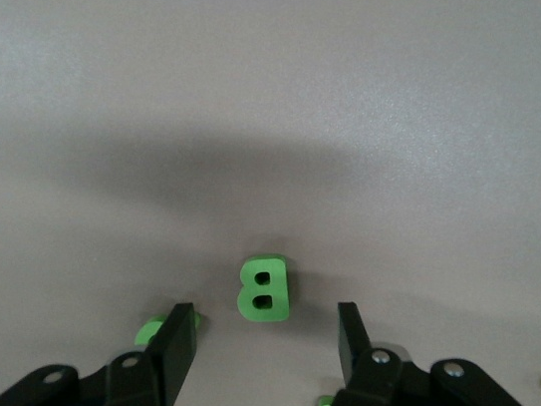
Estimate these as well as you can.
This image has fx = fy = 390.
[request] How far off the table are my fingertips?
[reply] 28 mm.
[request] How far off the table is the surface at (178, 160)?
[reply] 0 mm.
